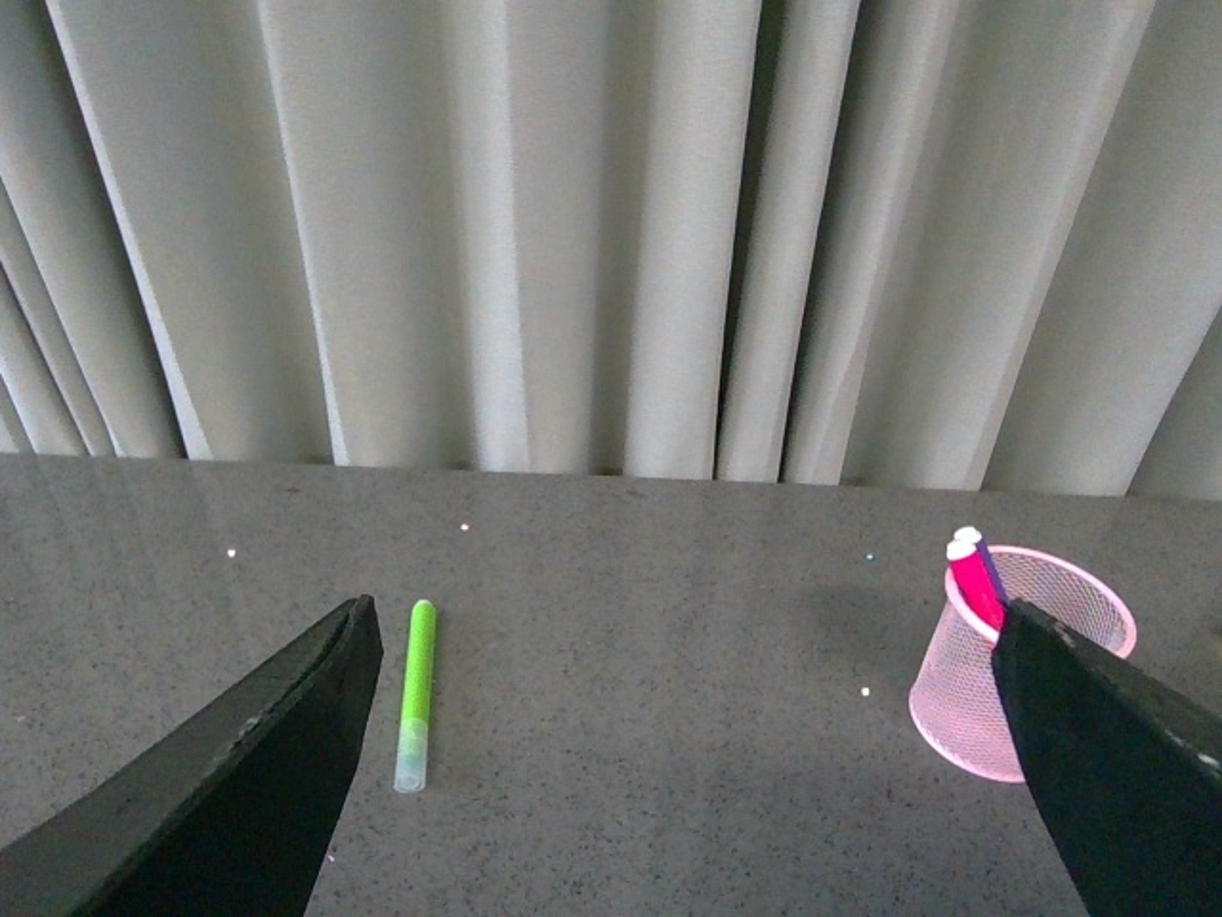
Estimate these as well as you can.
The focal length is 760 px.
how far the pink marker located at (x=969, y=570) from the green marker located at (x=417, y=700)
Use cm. 30.9cm
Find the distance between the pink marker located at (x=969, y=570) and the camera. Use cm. 40.1cm
